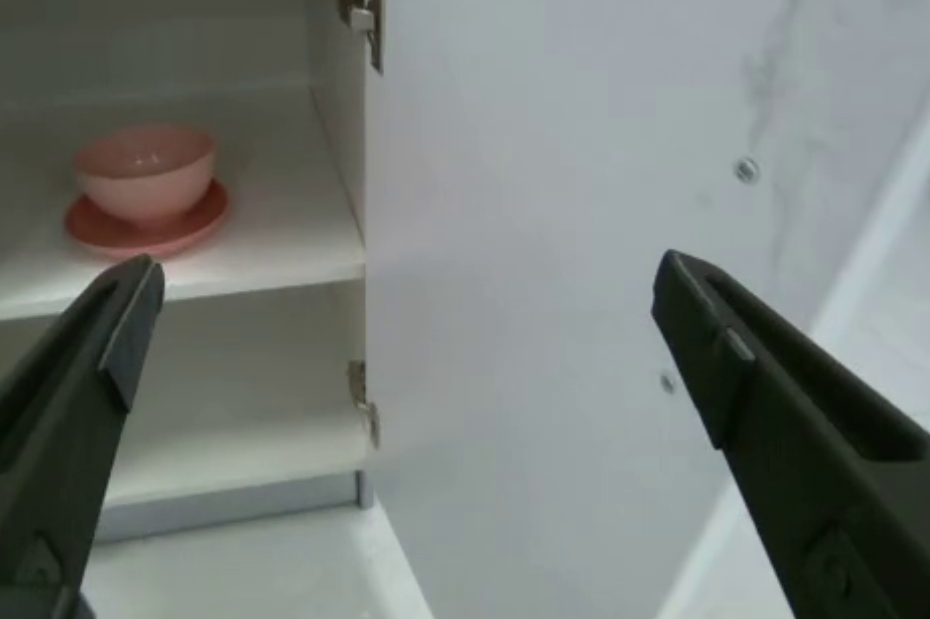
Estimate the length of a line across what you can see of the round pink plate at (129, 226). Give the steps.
Physical span: about 14.6 cm
Opposite edges: (72, 233), (223, 215)
Apparent span = sqrt((223 - 72)^2 + (233 - 215)^2) = 152 px
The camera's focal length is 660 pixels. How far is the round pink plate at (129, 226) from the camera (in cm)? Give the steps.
Depth = focal length * physical span / apparent span = 660 * 14.6 / 152 = 63.4 cm
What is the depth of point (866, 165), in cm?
18.0
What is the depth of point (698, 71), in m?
0.221
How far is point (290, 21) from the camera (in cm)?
88.0
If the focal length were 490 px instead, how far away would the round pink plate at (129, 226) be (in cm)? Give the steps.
Depth = focal length * physical span / apparent span = 490 * 14.6 / 152 = 47.1 cm
